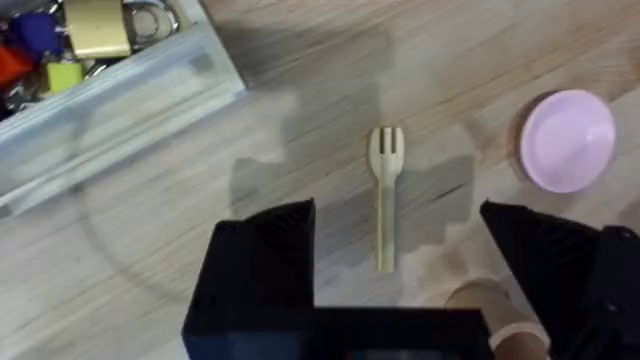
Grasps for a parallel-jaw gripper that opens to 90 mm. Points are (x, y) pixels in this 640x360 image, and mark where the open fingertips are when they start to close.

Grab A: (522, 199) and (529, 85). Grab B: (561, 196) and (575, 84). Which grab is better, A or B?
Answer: B

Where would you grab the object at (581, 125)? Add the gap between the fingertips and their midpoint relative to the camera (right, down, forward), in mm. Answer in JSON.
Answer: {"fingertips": [[550, 197], [567, 83]], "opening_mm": 90, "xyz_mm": [192, -33, 290]}

